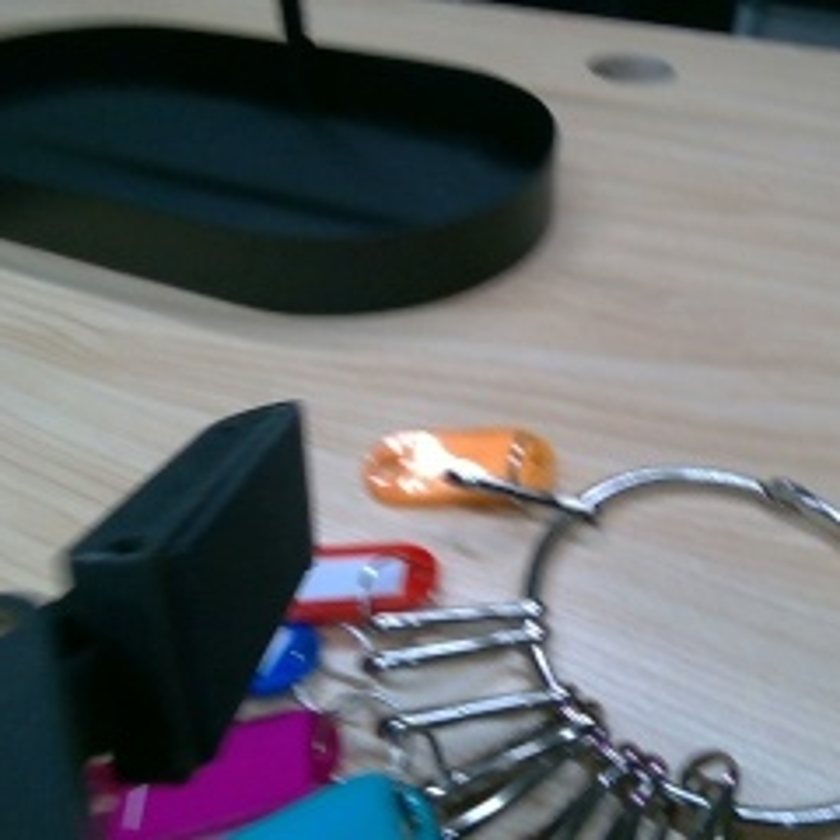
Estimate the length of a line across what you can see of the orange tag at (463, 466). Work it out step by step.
Real size ≈ 4.8 cm
Opposite edges: (365, 470), (554, 463)
Apparent size = √((554 - 365)² + (470 - 463)²) = 189 px
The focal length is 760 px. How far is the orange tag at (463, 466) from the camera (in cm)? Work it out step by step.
Distance = focal length · real size / apparent size = 760 · 4.8 / 189 = 19.3 cm
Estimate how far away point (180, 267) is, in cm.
24.8
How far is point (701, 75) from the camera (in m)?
0.42
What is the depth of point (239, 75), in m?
0.37
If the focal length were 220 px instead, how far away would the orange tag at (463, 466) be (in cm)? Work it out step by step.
Distance = focal length · real size / apparent size = 220 · 4.8 / 189 = 5.6 cm
